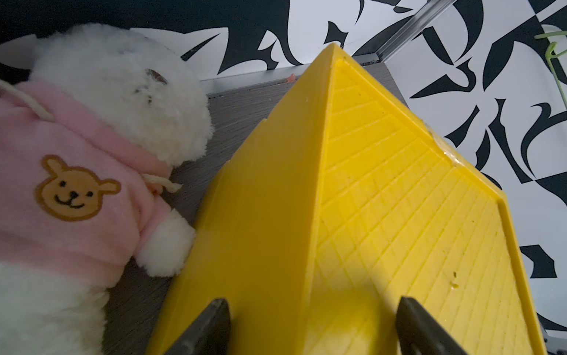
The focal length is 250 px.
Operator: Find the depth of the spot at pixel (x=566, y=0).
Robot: 431 mm.
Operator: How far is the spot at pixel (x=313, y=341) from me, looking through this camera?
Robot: 73 mm.
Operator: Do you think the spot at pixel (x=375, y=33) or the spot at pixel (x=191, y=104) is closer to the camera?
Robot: The spot at pixel (x=191, y=104).
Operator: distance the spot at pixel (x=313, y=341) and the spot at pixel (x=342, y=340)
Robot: 12 mm.
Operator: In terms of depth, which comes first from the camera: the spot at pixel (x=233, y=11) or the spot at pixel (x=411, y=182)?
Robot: The spot at pixel (x=411, y=182).
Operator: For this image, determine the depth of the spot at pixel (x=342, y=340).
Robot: 79 mm.
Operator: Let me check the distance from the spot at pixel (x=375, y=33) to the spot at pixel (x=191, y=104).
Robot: 526 mm.
